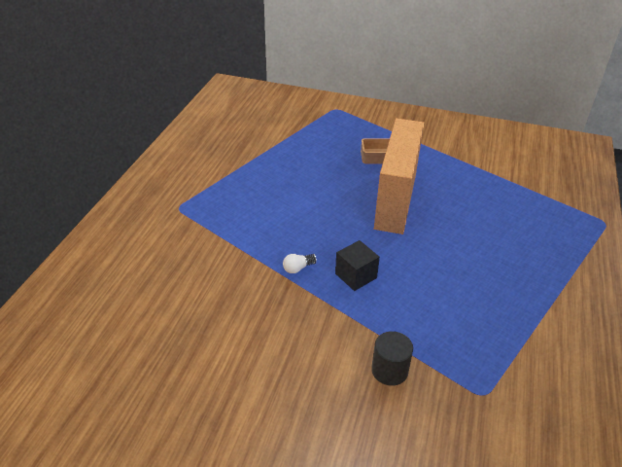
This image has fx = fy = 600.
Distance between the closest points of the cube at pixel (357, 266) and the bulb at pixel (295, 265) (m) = 0.022
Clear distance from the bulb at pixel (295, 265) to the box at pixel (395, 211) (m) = 0.091
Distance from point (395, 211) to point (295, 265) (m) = 0.134
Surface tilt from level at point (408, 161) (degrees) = 0
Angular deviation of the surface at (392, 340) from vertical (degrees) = 90
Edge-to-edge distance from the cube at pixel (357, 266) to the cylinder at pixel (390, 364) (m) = 0.087
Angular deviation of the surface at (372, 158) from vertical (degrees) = 2
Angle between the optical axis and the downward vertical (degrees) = 49
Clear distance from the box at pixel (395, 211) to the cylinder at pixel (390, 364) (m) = 0.177
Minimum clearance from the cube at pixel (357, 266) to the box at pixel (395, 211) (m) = 0.058
